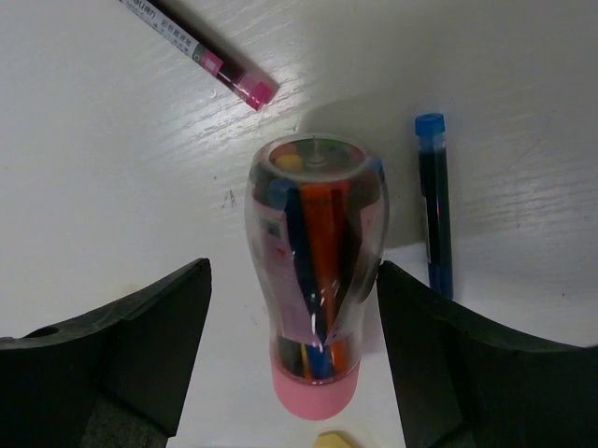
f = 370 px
[request] How far off is the spot at pixel column 401, row 72 from whoever took this picture? (in cm) Format: JSON
[reply] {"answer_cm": 12}
[request] What's the z-distance of the spot at pixel column 334, row 256 from the camera? (in cm) Format: JSON
[reply] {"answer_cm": 11}
[request] For this image, is the spot at pixel column 392, row 163 less than 20 centimeters away from the camera? Format: JSON
[reply] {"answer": true}
[request] Which is further off, the spot at pixel column 372, row 168 or the spot at pixel column 137, row 269? Format: JSON
[reply] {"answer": "spot at pixel column 137, row 269"}
[request] What's the distance from my viewpoint to the spot at pixel column 483, row 413? (in cm) Format: JSON
[reply] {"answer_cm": 6}
[request] I'd like the distance from the camera to the spot at pixel column 233, row 286. (in cm) Format: JSON
[reply] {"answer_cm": 19}
